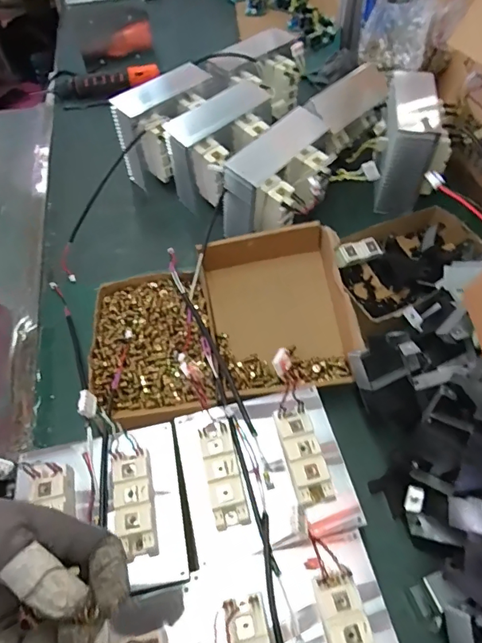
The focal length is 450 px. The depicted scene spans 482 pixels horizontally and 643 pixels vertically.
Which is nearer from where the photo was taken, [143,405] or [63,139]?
[143,405]

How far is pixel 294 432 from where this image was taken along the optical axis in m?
0.44

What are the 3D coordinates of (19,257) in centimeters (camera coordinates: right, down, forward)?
(-36.8, -10.6, 74.6)

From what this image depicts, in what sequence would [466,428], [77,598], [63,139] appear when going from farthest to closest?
[63,139], [466,428], [77,598]

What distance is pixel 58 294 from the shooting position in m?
0.67

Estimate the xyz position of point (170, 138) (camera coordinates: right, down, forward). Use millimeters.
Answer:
(-102, -267, 654)

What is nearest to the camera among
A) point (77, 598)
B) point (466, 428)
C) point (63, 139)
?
point (77, 598)

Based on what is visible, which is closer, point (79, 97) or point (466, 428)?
point (466, 428)

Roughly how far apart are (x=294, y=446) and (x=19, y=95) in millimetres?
1997

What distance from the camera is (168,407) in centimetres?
51.1

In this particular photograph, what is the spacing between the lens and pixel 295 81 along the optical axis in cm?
78.4

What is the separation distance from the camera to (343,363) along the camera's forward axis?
1.835ft

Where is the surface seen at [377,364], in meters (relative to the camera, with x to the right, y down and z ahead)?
(0.147, 0.047, 0.483)

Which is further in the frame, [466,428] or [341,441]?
[341,441]

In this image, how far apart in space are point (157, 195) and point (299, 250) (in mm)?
304

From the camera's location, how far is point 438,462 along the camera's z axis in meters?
0.44

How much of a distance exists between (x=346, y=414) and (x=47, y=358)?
0.40 m

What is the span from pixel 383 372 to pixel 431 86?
18.82 inches

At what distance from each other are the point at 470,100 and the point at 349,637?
692 mm

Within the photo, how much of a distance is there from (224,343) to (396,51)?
64.2cm

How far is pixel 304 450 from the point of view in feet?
1.41

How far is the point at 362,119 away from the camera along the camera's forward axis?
72.4 cm

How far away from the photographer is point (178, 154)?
0.68 m
